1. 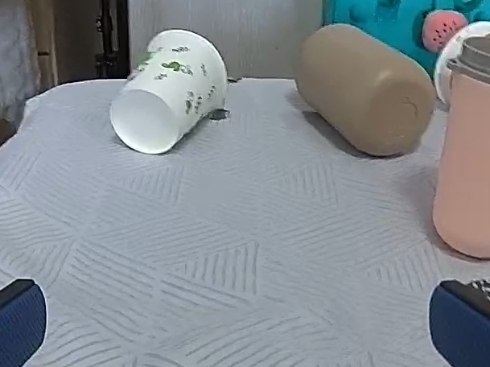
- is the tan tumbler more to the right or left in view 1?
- Right
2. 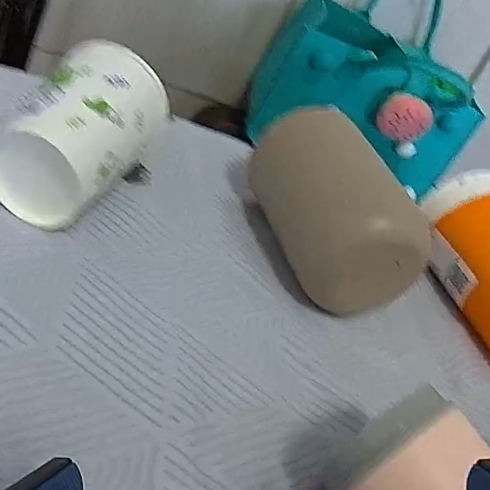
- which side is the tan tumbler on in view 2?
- Right
